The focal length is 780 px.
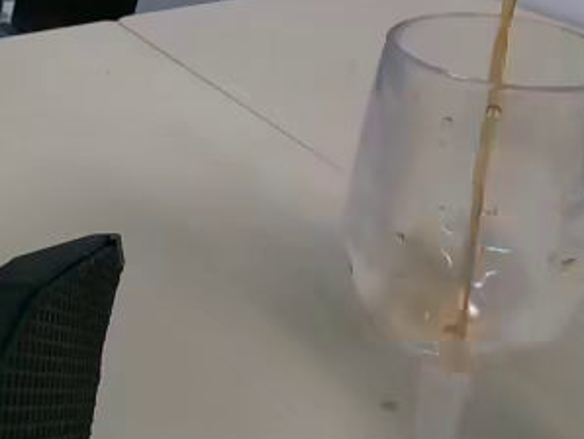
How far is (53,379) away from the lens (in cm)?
7.9

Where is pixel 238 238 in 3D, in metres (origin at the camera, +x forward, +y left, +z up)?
(0.432, 0.030, -0.011)

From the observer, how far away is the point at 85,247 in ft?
0.30

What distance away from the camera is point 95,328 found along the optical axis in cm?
9.2

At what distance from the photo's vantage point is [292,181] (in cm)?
49.1

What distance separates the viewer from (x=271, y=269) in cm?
40.8

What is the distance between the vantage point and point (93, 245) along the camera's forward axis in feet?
0.31

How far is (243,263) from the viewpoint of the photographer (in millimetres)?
413

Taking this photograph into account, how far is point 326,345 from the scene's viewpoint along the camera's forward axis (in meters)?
0.36
